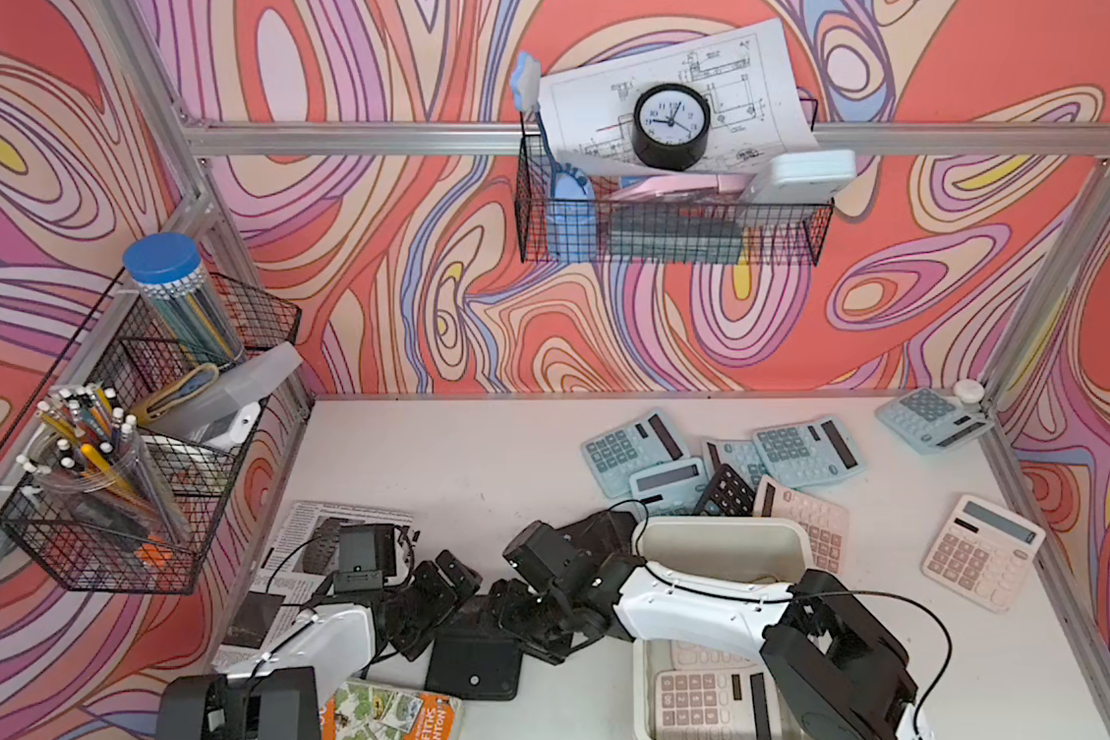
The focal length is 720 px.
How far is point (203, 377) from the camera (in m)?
0.767
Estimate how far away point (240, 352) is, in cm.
81.2
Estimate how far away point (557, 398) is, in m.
1.268
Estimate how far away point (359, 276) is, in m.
1.084
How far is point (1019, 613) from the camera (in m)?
0.975
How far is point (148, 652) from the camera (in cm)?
84.6
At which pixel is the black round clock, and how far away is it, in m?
(672, 120), 0.799 m
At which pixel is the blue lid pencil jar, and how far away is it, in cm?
(168, 265), 70.1 cm
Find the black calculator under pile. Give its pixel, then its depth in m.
(731, 492), 1.024 m
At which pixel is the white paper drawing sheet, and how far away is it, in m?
(747, 81), 0.842 m
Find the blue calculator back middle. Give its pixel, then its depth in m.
(796, 453), 1.114 m
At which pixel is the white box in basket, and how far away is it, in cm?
(819, 172), 72.3 cm
